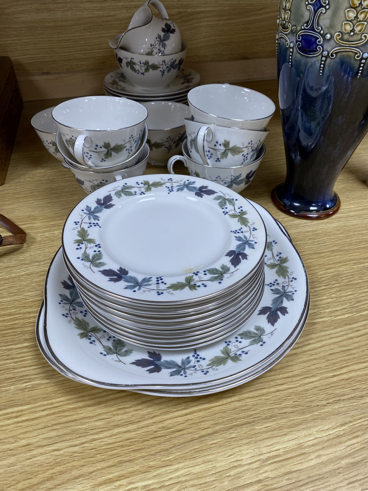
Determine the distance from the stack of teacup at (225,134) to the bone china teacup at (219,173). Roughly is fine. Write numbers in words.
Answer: Five centimetres
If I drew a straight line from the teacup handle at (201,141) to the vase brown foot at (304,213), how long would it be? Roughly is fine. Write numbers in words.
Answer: Seventeen centimetres
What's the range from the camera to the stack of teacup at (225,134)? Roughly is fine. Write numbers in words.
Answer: Sixty-nine centimetres
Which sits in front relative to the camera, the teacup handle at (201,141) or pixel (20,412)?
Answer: Pixel (20,412)
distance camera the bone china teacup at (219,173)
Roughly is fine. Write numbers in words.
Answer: Seventy-two centimetres
